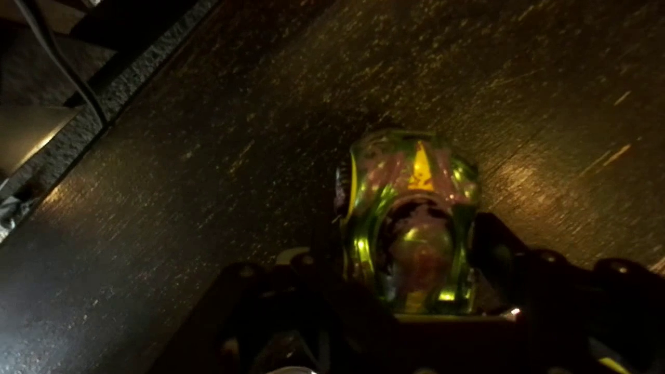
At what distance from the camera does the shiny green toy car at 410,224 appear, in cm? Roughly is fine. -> 15 cm
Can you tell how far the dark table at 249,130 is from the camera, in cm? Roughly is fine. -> 20 cm
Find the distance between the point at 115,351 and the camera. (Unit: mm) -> 227 mm
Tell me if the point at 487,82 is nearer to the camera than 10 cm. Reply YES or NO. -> NO
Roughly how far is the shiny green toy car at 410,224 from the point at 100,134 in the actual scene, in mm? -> 167 mm
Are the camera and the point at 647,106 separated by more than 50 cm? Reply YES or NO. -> NO
